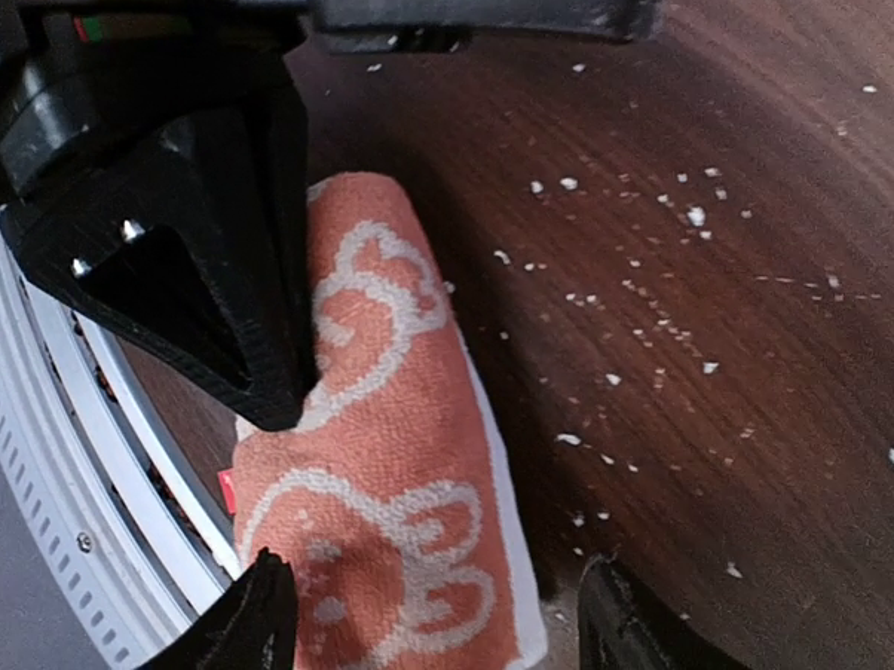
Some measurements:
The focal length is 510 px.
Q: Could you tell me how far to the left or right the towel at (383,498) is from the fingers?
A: left by 1.1 cm
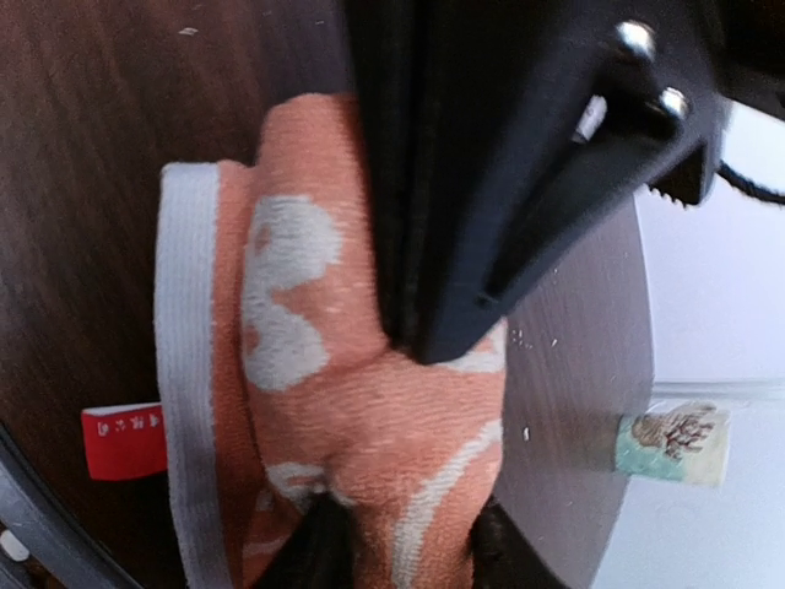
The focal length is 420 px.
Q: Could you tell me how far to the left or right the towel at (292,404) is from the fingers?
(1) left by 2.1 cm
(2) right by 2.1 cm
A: (1)
